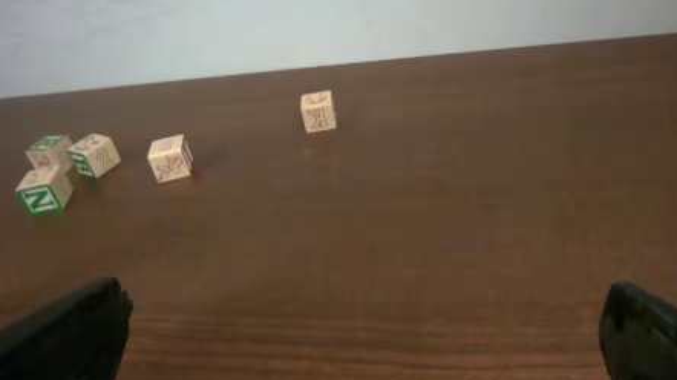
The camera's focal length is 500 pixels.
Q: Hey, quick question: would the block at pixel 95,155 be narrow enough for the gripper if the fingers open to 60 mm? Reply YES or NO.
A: YES
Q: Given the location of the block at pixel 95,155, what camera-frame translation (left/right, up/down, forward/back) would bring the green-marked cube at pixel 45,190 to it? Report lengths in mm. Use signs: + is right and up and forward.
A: 22, 28, 43
